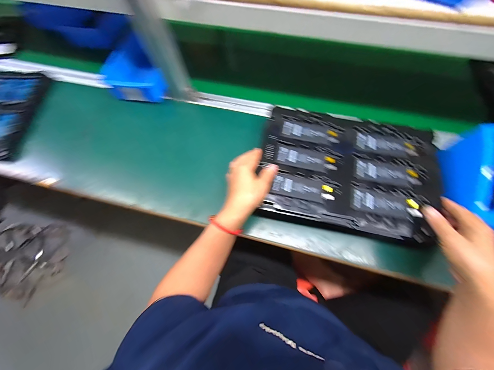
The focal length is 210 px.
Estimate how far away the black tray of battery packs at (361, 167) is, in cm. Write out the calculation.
Edges: (261, 162), (442, 190)
True size ~ 35.0 cm
Size in the image = sqrt((442 - 261)**2 + (190 - 162)**2) = 183 px
Distance from the camera = focal length * true size / size in the image = 210 * 35.0 / 183 = 40.2 cm
